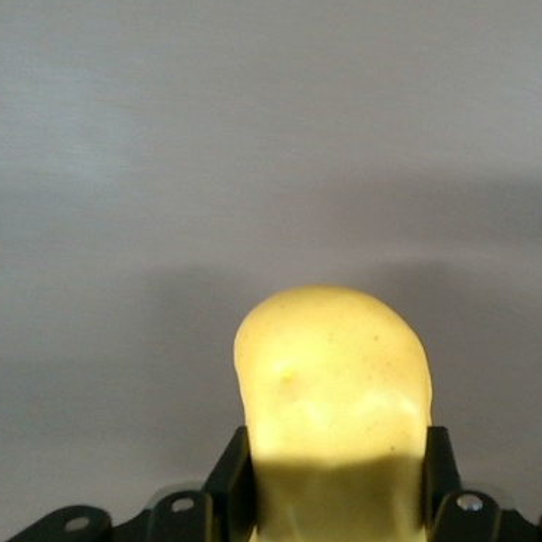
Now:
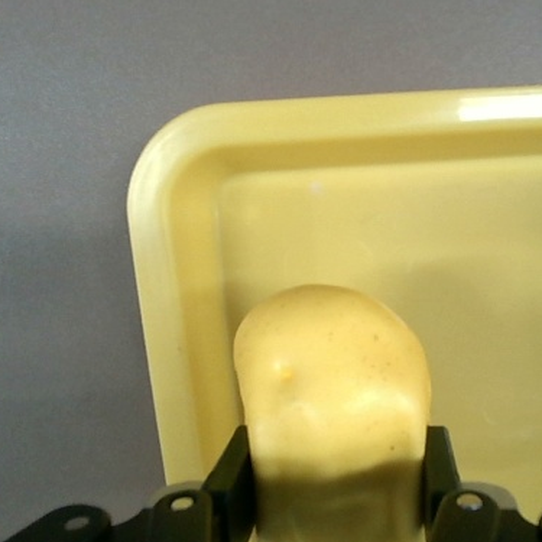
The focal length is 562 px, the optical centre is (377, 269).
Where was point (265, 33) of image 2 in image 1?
out of view
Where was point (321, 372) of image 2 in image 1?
moved
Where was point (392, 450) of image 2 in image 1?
moved
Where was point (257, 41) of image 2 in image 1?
out of view
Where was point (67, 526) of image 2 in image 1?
on the gripper
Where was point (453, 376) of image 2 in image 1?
out of view
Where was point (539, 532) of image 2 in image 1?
on the gripper
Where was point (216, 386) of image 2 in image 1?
out of view
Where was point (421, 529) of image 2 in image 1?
moved
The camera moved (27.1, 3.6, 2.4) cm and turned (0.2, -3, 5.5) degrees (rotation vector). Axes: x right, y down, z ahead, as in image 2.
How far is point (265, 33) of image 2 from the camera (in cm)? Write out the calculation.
In image 1: out of view, so can't triangulate
Estimated depth ≈ 21.9 cm
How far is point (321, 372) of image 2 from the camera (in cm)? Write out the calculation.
In image 1: it moved, so can't triangulate
Estimated depth ≈ 13.7 cm
